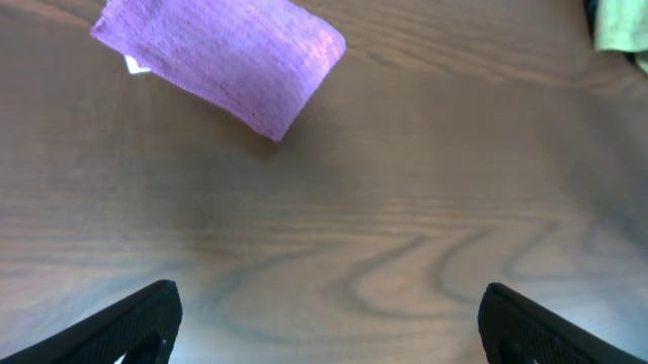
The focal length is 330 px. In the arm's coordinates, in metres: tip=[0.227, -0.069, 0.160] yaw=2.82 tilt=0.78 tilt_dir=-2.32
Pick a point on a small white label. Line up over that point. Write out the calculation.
Small white label: at (136, 69)
Spot straight below the gripper: (238, 274)
Offset right in the image ≈ -0.090 m
Offset up in the image ≈ 0.154 m
Image right, in the arm's axes = (cos(yaw), sin(yaw)) = (cos(2.82), sin(2.82)) = (-0.949, 0.316)
Image up, in the arm's axes = (-sin(yaw), cos(yaw)) = (-0.316, -0.949)
Move = offset right * image right + offset up * image up = -0.090 * (-0.949, 0.316) + 0.154 * (-0.316, -0.949) = (0.037, -0.175) m
Target = tip + move = (0.227, -0.069) + (0.037, -0.175) = (0.264, -0.244) m
Distance to move = sqrt(0.037^2 + (-0.175)^2) = 0.179 m
Lined up before moving (within 0.02 m)? 0.179 >= 0.02, so no
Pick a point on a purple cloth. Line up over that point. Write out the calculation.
Purple cloth: at (248, 52)
Spot straight below the gripper: (238, 274)
Offset right in the image ≈ -0.012 m (measured parallel to the ground, though from here the point appears right of the landing spot)
Offset up in the image ≈ 0.165 m
Image right, in the arm's axes = (cos(yaw), sin(yaw)) = (cos(2.82), sin(2.82)) = (-0.949, 0.316)
Image up, in the arm's axes = (-sin(yaw), cos(yaw)) = (-0.316, -0.949)
Move = offset right * image right + offset up * image up = -0.012 * (-0.949, 0.316) + 0.165 * (-0.316, -0.949) = (-0.041, -0.160) m
Target = tip + move = (0.227, -0.069) + (-0.041, -0.160) = (0.186, -0.229) m
Distance to move = sqrt((-0.041)^2 + (-0.160)^2) = 0.165 m
Lined up before moving (within 0.02 m)? 0.165 >= 0.02, so no
